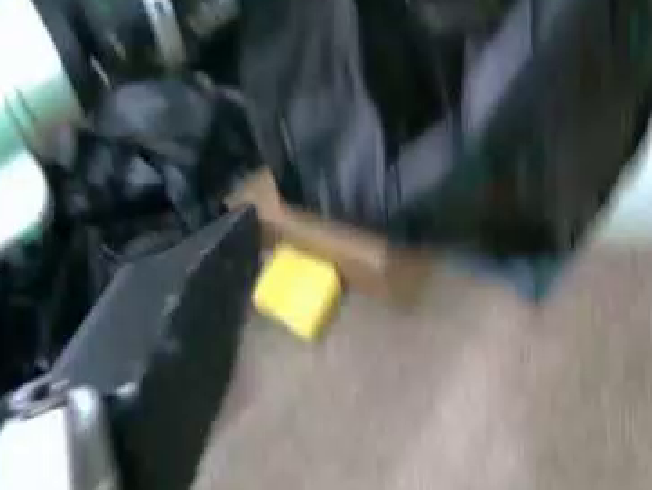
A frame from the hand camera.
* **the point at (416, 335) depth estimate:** 24.7 inches
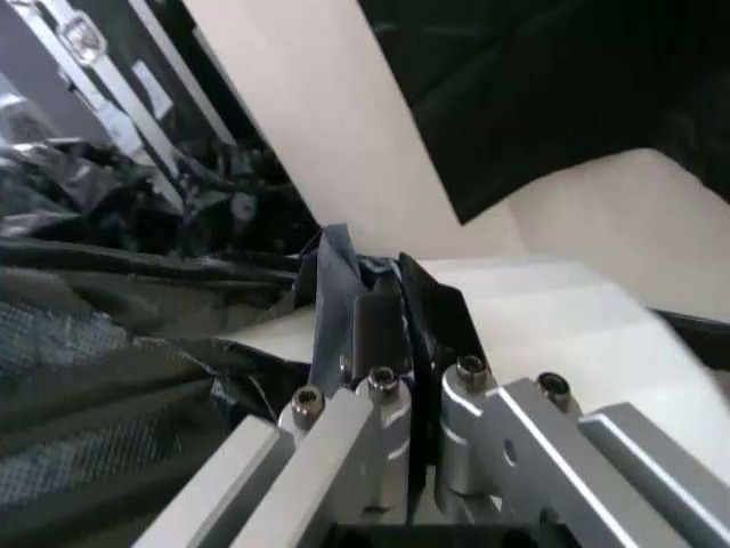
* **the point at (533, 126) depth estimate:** 13.1 inches
